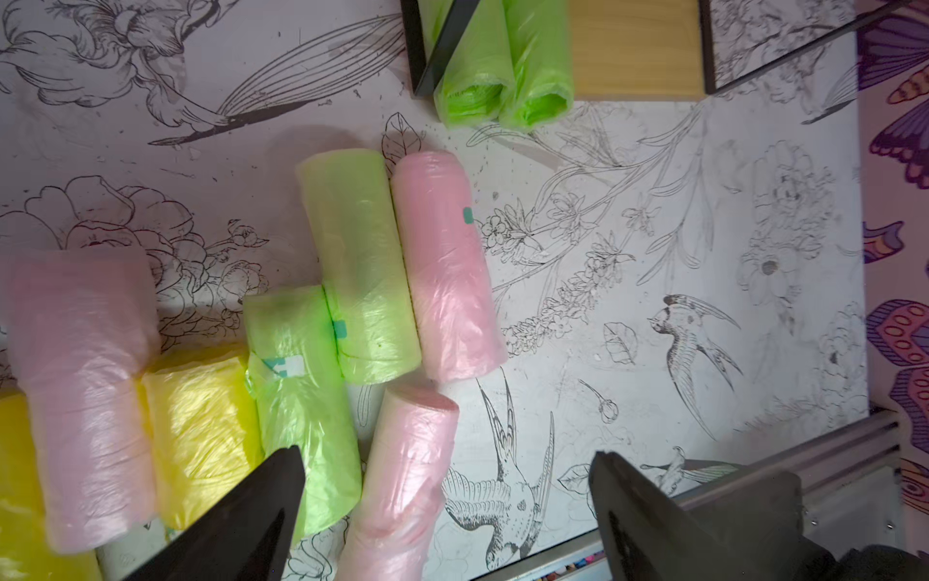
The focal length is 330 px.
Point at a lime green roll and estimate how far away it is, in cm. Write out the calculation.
Position in the image: (295, 376)
Edges: (276, 291), (328, 527)
Span in pixels = √((328 − 276)² + (527 − 291)²) = 242 px
Physical span ≈ 13.1 cm
Depth = focal length × physical span / span in pixels = 330 × 13.1 / 242 = 17.9 cm
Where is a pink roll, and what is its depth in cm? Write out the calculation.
Position in the image: (462, 344)
Edges: (407, 273), (483, 257)
Span in pixels = √((483 − 407)² + (273 − 257)²) = 78 px
Physical span ≈ 5.1 cm
Depth = focal length × physical span / span in pixels = 330 × 5.1 / 78 = 21.6 cm
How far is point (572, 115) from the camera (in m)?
0.28
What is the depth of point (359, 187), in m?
0.19
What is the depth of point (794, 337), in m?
0.37
